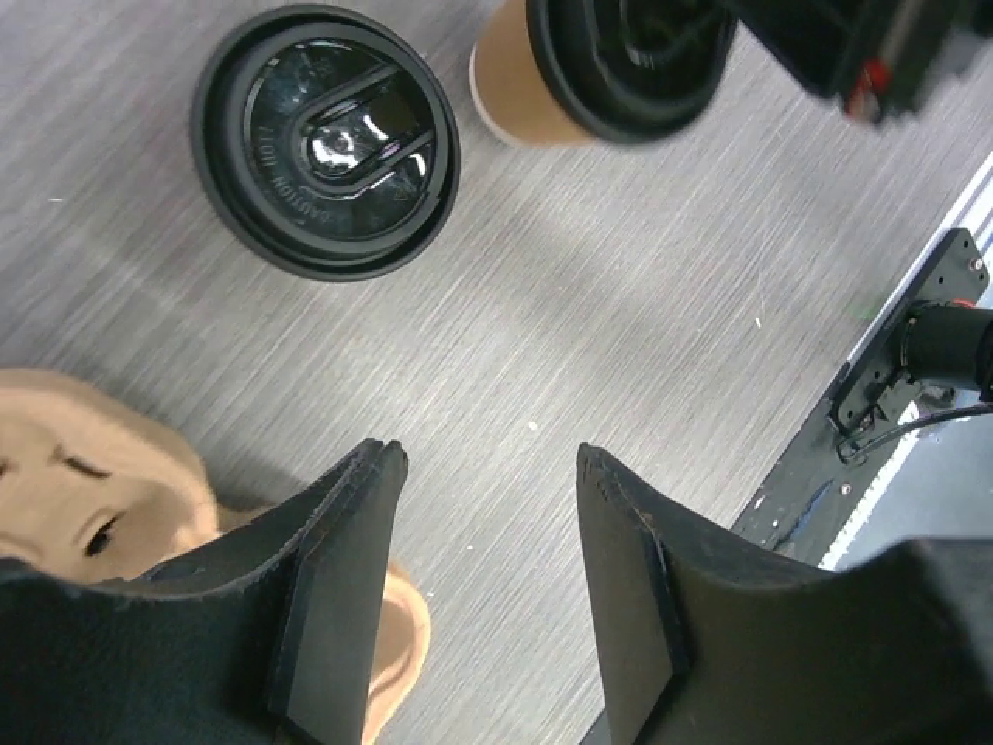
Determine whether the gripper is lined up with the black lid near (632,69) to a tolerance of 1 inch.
No

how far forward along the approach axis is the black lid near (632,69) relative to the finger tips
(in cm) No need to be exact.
Around 14 centimeters forward.

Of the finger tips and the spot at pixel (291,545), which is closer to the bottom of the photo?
The spot at pixel (291,545) is closer to the bottom edge than the finger tips.

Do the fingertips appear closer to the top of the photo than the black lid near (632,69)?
No.

